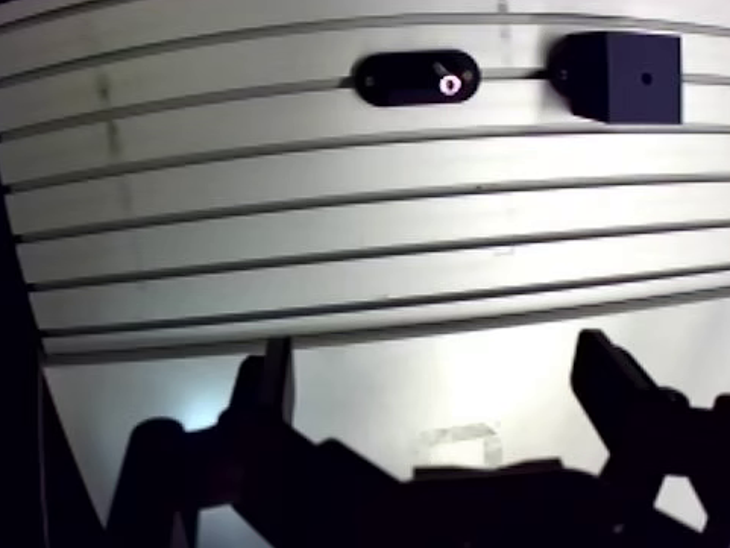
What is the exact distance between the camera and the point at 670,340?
0.564 m

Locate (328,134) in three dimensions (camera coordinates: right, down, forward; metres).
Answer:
(-0.030, -0.117, 0.478)

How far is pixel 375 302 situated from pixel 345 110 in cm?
17.6

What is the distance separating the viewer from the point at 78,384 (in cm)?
52.3

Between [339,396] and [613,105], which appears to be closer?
[613,105]

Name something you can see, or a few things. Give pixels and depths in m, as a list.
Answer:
- dark block (595, 84): 0.428 m
- table (377, 233): 0.510 m
- black oval holder (389, 82): 0.453 m

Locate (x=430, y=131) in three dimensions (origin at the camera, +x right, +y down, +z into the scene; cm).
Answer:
(5.6, -12.2, 48.8)

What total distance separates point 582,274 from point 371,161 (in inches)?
9.15

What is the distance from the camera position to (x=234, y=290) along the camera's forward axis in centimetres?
51.9

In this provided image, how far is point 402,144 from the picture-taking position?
1.594ft

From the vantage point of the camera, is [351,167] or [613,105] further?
[351,167]

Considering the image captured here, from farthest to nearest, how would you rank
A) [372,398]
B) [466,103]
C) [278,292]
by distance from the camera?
[372,398] > [278,292] > [466,103]

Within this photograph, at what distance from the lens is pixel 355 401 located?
555 mm

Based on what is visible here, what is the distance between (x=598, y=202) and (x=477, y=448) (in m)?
0.281

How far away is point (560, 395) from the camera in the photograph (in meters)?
0.576

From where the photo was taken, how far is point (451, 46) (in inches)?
18.11

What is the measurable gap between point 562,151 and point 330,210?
216 mm

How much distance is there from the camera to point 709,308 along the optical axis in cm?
55.6
